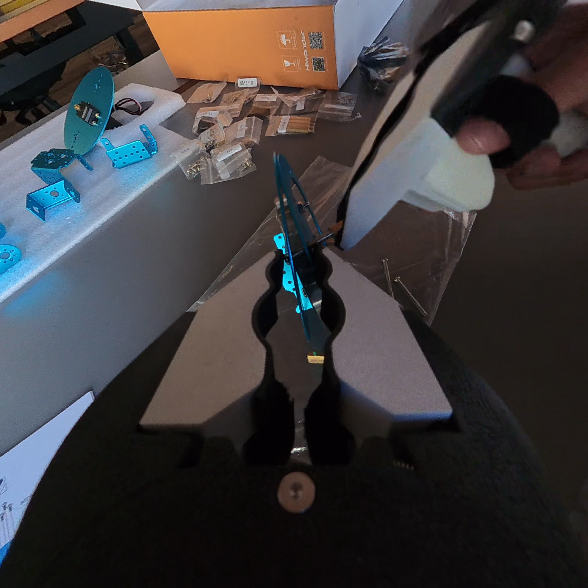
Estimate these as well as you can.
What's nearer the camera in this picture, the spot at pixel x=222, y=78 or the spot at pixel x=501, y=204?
the spot at pixel x=501, y=204

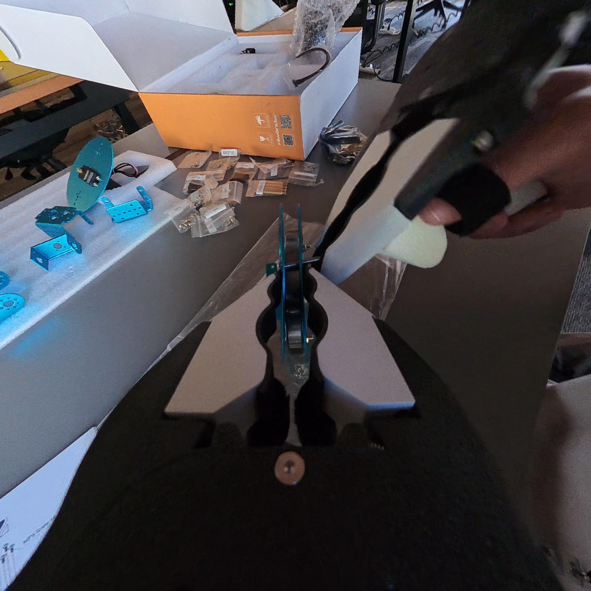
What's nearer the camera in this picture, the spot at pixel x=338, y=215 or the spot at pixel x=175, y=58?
the spot at pixel x=338, y=215

